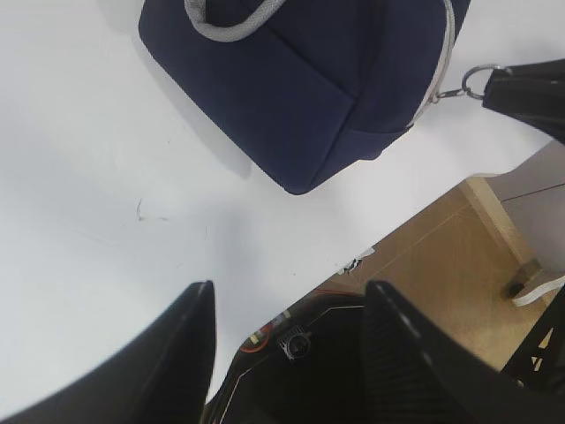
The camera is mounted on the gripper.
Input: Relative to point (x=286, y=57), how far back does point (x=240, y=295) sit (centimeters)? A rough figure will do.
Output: 10
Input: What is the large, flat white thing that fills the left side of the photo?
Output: It is a white tabletop.
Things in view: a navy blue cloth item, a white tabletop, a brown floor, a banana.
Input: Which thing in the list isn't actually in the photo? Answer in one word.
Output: Banana
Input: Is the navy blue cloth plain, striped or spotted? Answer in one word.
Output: Plain
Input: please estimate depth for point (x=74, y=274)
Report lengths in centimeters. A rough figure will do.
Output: 38
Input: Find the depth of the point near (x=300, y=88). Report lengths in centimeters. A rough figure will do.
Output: 32
